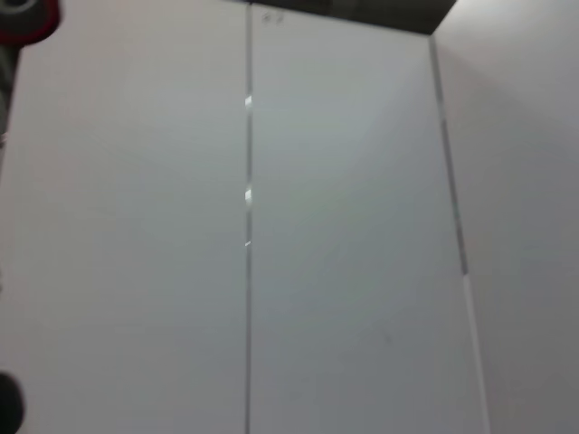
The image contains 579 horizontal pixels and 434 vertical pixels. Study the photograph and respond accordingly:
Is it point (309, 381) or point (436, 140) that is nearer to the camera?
point (309, 381)

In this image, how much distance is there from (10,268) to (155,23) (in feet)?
1.640

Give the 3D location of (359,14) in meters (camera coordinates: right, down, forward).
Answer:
(0.288, -0.922, 2.487)

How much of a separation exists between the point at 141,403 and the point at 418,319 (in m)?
0.468

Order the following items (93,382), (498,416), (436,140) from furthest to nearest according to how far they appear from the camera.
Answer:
(436,140) → (498,416) → (93,382)

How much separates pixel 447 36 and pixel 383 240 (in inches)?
19.21

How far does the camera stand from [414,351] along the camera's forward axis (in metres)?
0.925

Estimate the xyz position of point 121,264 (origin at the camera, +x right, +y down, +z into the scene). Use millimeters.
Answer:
(-269, 72, 851)

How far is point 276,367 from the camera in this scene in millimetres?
859

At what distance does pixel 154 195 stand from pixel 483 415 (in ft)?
2.148

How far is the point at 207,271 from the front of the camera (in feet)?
2.891

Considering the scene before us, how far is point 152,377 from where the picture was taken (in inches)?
31.89

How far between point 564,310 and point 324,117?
1.722 ft

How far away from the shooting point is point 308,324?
0.895 m

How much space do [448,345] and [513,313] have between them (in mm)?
120

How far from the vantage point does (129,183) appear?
2.944 ft

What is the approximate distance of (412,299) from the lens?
955 mm

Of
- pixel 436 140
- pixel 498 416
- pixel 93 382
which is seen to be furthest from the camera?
pixel 436 140

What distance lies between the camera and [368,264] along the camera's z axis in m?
0.958

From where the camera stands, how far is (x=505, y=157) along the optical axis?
98.5 cm

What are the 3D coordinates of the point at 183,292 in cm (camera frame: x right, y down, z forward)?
(-17.6, 11.7, 86.1)

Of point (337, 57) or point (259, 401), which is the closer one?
point (259, 401)
